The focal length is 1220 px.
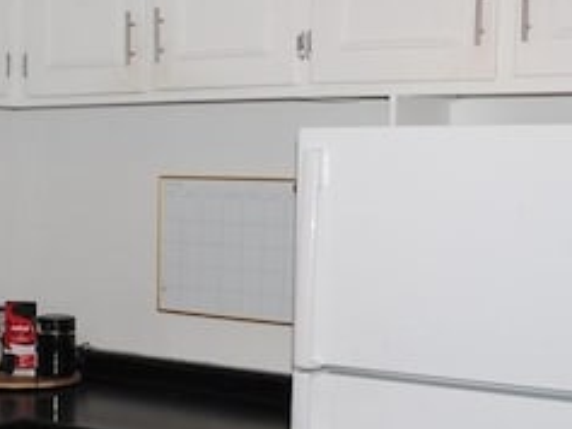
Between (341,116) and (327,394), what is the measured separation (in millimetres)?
1048

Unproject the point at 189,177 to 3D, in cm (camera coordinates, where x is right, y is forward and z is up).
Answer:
(-28, 356, 11)

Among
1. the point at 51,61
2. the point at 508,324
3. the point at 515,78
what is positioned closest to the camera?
the point at 508,324

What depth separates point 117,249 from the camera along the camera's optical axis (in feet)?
12.2

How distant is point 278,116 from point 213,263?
46 cm

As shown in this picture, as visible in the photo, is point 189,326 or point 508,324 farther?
point 189,326

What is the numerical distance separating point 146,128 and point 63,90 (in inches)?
12.8

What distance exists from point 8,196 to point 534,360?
2.07 meters

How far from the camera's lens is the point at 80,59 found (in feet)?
11.1

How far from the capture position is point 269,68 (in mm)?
3099

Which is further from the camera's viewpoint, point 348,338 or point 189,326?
point 189,326

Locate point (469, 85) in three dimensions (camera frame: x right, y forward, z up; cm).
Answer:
(40, 284, 28)

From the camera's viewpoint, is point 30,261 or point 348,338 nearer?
point 348,338

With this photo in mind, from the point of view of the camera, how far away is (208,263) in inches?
139

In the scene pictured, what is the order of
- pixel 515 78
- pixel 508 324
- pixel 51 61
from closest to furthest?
pixel 508 324
pixel 515 78
pixel 51 61

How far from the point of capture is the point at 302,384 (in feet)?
8.29

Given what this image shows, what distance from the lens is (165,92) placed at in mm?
3256

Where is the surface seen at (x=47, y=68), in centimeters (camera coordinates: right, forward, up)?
(-67, 344, 41)

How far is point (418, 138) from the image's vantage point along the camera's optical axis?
7.94ft

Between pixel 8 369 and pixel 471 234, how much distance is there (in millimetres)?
1698

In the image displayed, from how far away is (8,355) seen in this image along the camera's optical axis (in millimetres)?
3524

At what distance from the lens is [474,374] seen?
2369 mm

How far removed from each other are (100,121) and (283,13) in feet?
2.89
